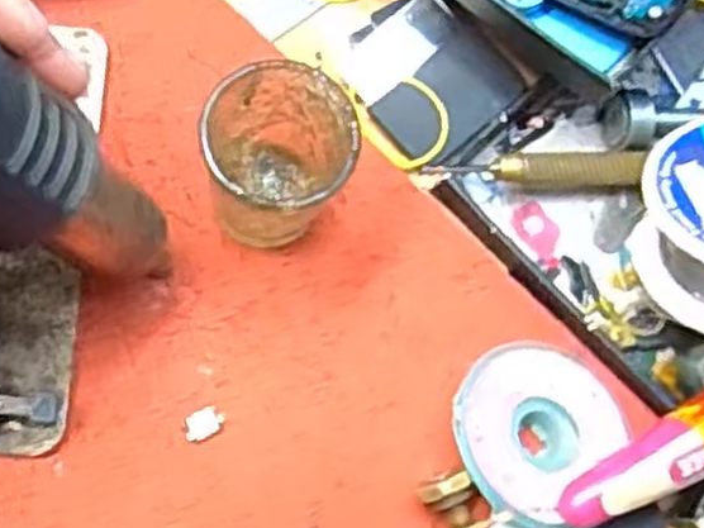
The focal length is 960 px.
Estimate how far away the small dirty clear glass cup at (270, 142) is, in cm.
24.4
